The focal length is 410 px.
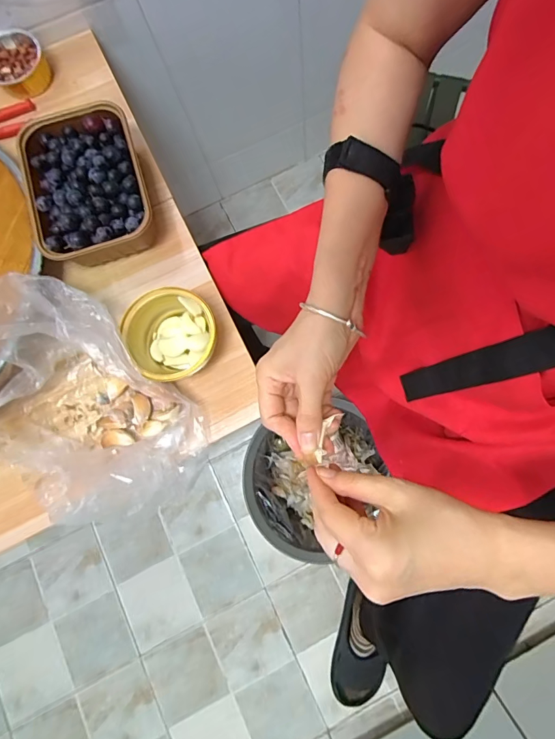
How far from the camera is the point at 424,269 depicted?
0.361m

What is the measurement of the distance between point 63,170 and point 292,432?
40.0 cm

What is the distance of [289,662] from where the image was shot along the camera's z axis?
93.5cm

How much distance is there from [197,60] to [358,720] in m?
1.322

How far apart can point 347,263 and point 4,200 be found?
1.406ft

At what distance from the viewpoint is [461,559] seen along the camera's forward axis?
233 millimetres

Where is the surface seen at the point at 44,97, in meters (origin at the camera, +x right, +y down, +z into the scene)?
(-0.304, -0.362, 0.524)

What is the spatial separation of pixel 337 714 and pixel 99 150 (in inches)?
44.97

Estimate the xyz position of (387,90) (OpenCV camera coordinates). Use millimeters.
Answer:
(83, -210, 277)

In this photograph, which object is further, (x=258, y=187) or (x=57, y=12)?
(x=258, y=187)

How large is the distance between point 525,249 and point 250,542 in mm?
890

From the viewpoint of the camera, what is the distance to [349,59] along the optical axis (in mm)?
278

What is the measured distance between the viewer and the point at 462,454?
1.468 feet

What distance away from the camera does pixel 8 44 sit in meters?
0.505

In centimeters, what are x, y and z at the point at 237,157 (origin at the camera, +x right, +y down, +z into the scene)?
(-9.0, -50.9, 92.0)

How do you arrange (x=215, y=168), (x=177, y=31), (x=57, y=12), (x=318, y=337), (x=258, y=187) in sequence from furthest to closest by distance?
(x=258, y=187), (x=215, y=168), (x=177, y=31), (x=57, y=12), (x=318, y=337)

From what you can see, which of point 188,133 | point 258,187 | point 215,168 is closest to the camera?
point 188,133

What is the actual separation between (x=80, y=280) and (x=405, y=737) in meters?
0.991

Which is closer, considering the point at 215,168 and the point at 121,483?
the point at 121,483

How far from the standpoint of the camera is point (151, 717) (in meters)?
0.953

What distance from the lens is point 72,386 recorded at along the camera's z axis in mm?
487

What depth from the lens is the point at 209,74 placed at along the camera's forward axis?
26.86 inches

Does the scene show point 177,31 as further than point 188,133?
No
